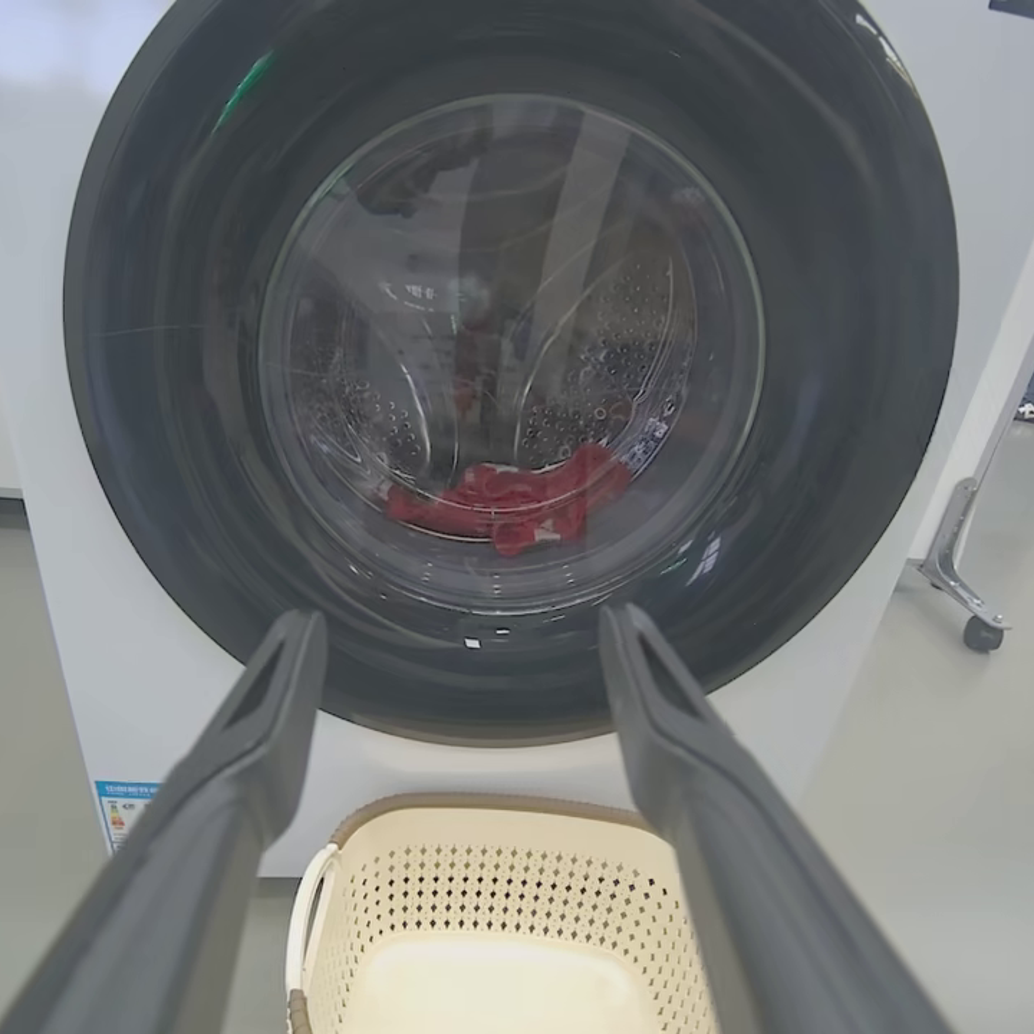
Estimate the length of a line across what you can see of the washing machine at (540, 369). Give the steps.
Physical size ≈ 49.3 cm
Edge pixels: (17, 455), (958, 302)
Size in pixels = √((958 − 17)² + (455 − 302)²) = 953 px
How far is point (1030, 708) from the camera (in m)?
0.930
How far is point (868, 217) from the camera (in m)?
0.335
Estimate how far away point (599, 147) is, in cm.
36.0
